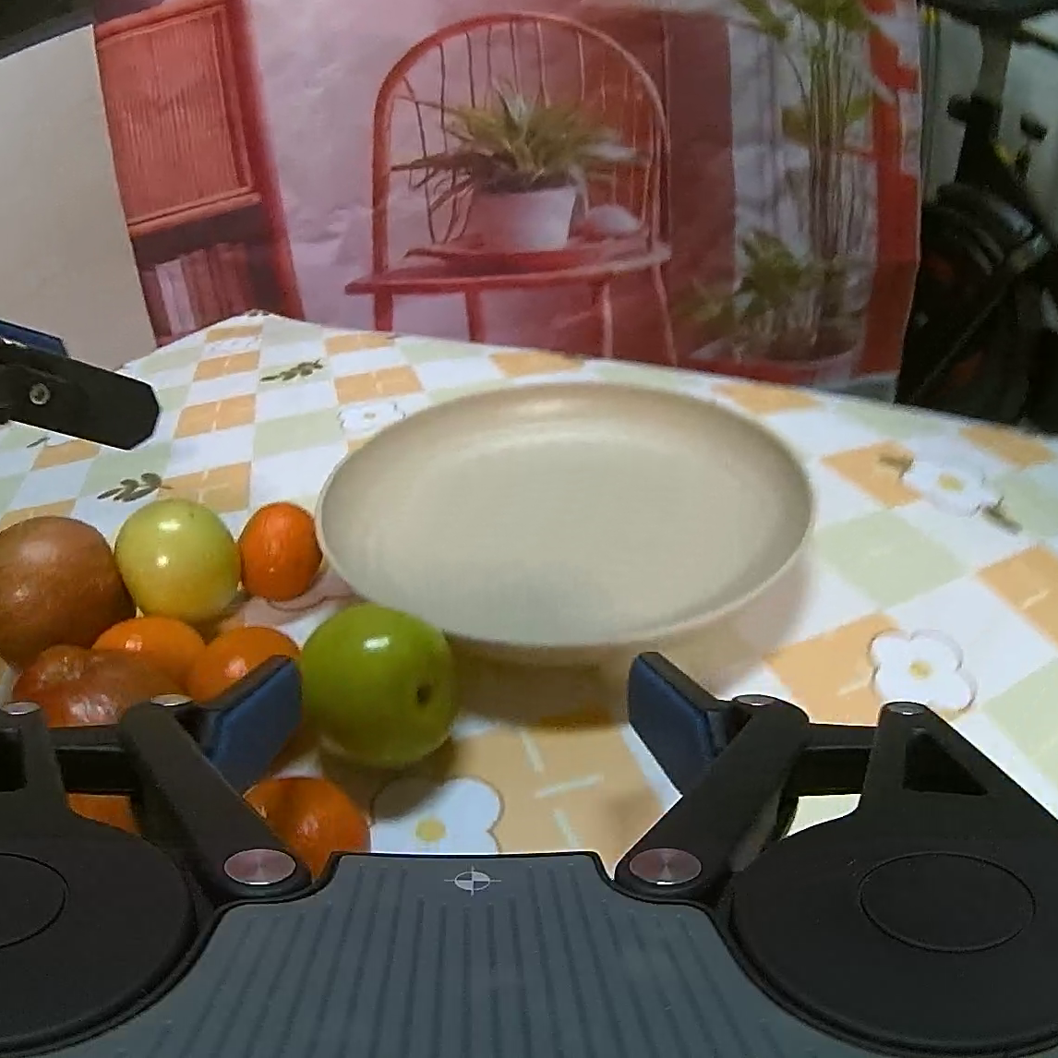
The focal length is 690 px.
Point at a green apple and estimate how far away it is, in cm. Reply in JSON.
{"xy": [375, 667], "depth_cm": 16.8}
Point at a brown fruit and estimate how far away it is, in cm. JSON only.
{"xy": [46, 584], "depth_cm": 19.3}
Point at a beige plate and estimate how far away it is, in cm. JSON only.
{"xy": [549, 522], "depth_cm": 28.2}
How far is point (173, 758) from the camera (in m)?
0.078
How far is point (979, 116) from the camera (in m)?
0.785
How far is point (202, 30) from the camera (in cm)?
66.3
